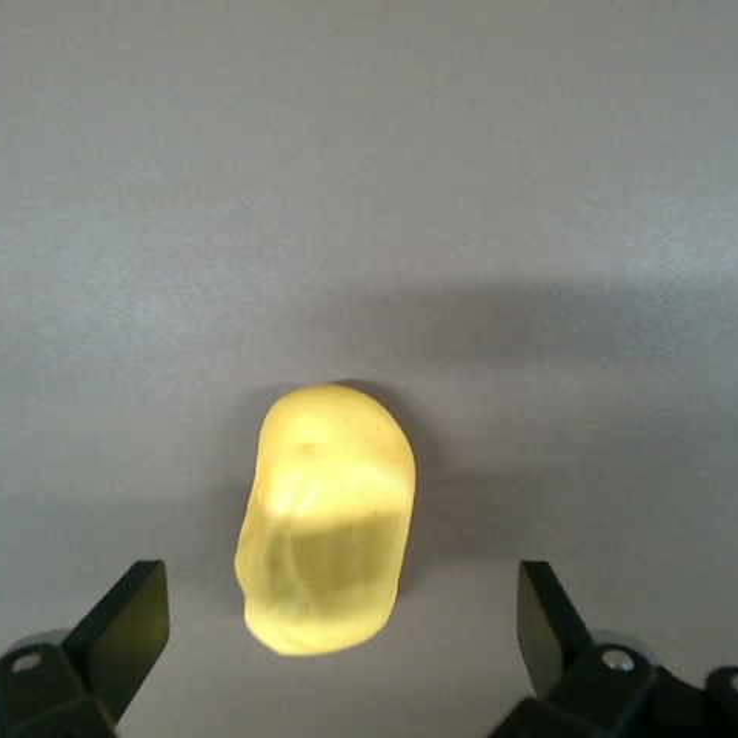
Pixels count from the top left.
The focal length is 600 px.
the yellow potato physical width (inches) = 2.0
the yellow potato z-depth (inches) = 7.2
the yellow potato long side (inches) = 3.4
